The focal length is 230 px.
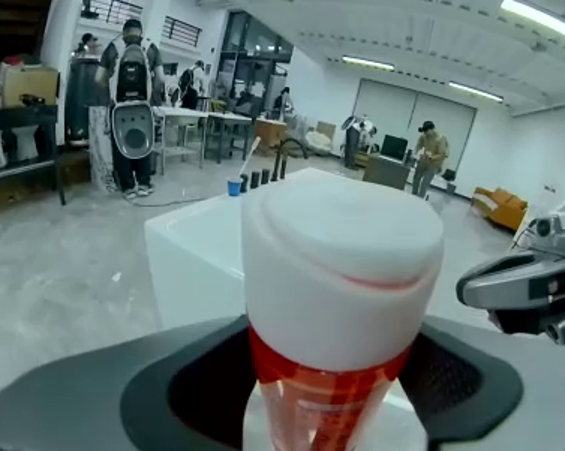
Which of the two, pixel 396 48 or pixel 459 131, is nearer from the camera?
pixel 396 48

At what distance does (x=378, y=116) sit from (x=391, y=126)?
16.30 inches

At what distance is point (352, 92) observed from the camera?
4.605m

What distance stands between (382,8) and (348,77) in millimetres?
2620

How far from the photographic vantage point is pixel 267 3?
111.42 inches

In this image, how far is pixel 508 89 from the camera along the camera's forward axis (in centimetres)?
253.9

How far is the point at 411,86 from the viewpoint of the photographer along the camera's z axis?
4155mm

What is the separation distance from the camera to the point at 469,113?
12.561 feet

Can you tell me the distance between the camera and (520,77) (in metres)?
2.129

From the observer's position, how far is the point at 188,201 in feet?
7.367

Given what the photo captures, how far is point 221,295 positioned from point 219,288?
2.6 centimetres

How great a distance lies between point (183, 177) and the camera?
2.828 metres

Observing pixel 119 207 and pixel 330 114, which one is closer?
pixel 119 207

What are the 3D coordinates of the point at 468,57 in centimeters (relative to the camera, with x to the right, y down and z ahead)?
(315.4, -295.1, 250.6)

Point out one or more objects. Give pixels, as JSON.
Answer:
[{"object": "bottle", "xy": [328, 388]}]

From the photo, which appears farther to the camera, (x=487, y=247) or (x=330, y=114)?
(x=330, y=114)

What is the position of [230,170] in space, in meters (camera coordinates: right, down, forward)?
(-0.815, -0.835, 3.428)

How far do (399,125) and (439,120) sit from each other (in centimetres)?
100.8
